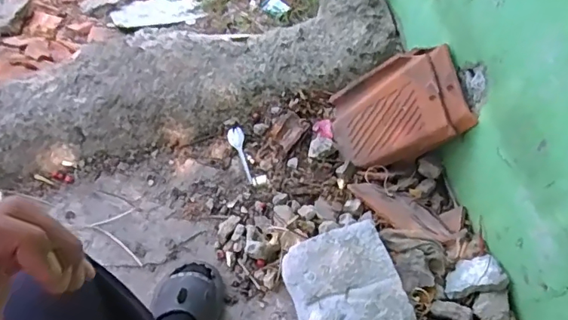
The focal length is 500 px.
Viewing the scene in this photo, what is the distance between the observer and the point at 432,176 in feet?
3.642

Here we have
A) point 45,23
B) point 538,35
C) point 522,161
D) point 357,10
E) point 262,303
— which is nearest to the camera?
point 538,35

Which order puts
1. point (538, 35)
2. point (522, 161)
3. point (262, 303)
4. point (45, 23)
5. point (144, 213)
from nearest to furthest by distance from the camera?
point (538, 35), point (522, 161), point (262, 303), point (144, 213), point (45, 23)

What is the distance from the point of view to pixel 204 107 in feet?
3.997

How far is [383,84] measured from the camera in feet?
3.599

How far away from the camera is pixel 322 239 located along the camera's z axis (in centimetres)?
96.9

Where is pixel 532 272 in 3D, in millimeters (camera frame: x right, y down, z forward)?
(441, 199, 866)

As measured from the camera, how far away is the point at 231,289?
102.0cm

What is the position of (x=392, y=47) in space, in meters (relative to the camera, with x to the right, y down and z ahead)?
(0.270, -0.277, 1.255)

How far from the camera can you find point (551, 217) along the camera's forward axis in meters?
0.797

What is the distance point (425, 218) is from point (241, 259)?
0.401 meters

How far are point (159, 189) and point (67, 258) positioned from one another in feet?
3.003

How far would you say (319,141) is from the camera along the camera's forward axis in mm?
1188

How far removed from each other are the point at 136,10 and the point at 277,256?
59.57 inches

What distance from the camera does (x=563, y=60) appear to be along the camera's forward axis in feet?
2.361

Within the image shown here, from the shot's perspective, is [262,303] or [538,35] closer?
[538,35]

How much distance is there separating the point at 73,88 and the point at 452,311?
0.967m

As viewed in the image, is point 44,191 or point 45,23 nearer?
point 44,191

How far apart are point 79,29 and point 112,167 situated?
103.5 centimetres

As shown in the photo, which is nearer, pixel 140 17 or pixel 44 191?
pixel 44 191

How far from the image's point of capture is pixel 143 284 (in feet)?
3.325

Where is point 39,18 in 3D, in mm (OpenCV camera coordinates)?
(-973, -561, 2076)

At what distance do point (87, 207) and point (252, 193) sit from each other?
0.365m
